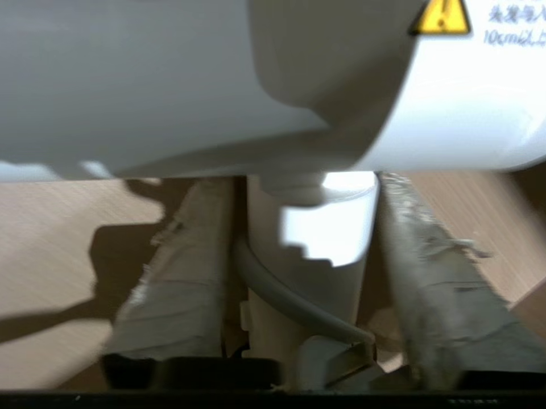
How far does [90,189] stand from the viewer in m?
0.114

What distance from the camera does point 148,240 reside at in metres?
0.124

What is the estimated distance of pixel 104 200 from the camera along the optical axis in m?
0.116

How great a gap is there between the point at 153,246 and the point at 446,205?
0.382ft

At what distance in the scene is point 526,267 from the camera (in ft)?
0.562

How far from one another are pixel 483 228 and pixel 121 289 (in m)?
0.148

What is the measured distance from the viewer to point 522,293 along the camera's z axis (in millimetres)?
178

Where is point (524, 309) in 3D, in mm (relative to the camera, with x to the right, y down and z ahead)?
(122, 51, 175)

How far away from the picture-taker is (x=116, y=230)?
0.120 meters

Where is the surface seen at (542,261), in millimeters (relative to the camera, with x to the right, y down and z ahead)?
(129, 27, 172)

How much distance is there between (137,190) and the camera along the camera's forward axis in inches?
4.65

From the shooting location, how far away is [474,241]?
15.9cm

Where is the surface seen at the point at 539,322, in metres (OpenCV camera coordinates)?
(0.124, 0.055, 0.167)

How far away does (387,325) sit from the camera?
0.166 m
